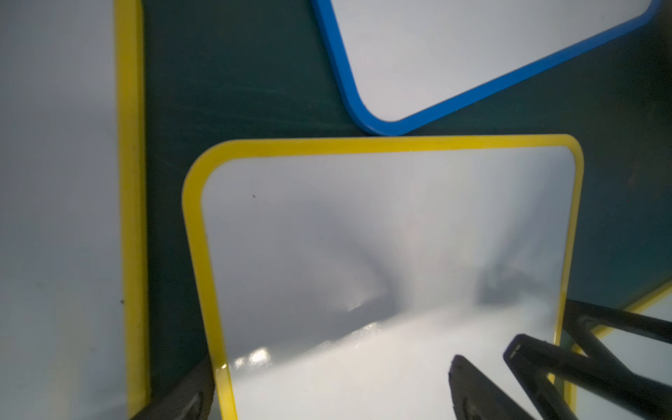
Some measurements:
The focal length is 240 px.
The z-distance from the camera to the point at (57, 144) is 2.7 inches.
Comparing how far the point at (155, 272) and the point at (446, 118) are from the camera, the farther is the point at (446, 118).
From where the picture was taken, the point at (264, 274) is about 3.7 inches away.
From the lens, the point at (383, 406) is about 4.9 inches away.
Measured from the camera, the point at (482, 340) is 5.5 inches away.
